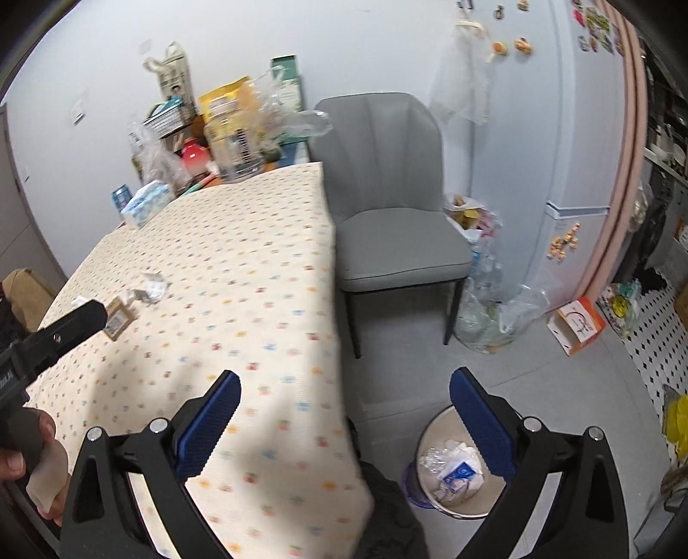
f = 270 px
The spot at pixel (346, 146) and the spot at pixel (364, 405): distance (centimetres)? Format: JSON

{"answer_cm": 93.1}

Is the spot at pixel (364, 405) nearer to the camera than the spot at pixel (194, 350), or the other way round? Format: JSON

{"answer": "spot at pixel (194, 350)"}

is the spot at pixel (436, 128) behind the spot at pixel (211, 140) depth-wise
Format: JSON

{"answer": true}

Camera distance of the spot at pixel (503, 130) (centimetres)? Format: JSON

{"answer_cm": 71.3}

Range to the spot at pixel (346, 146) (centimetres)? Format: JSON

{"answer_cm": 84.0}

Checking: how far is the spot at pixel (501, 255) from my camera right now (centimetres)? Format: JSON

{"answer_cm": 100.6}

